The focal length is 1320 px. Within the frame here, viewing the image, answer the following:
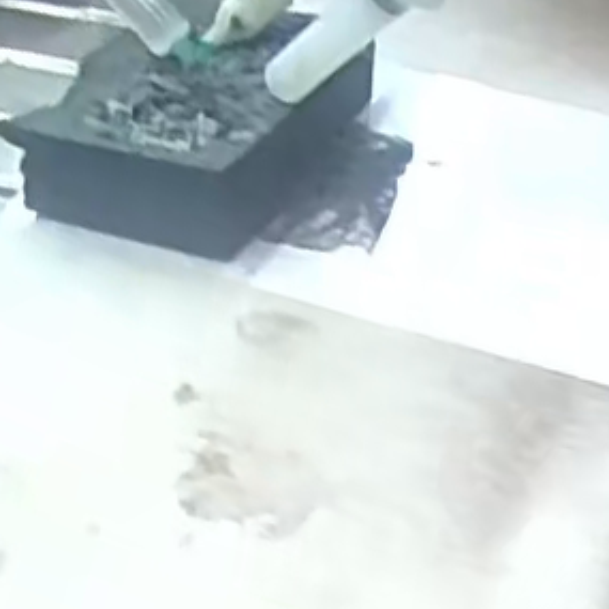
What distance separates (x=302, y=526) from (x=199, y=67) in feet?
0.667

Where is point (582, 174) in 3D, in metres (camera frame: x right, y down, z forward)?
(0.122, -0.057, 0.573)

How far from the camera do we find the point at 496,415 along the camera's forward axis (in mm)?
371

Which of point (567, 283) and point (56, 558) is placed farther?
point (567, 283)

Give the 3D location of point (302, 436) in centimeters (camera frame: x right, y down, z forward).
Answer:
(0.0, 3.6, 36.3)

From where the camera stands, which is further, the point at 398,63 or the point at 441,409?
the point at 398,63

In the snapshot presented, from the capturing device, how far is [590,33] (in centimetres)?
61.4

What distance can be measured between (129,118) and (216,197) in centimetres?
4.7

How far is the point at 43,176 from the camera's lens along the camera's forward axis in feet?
1.466

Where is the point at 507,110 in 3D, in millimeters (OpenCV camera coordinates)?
(87, -83, 559)

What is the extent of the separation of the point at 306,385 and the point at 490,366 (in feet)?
0.180

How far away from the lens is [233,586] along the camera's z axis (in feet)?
1.053

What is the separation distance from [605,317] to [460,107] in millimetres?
151

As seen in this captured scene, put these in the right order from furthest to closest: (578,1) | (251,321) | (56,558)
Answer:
1. (578,1)
2. (251,321)
3. (56,558)

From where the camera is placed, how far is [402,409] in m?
0.372

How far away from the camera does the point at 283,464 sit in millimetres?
355

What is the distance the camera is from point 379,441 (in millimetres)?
361

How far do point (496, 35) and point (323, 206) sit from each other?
17.1 centimetres

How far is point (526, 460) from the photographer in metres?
0.357

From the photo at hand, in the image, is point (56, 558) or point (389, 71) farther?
point (389, 71)

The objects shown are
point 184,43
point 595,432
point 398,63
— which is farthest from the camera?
point 398,63

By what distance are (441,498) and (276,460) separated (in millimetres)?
45

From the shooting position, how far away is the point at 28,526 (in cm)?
33.5
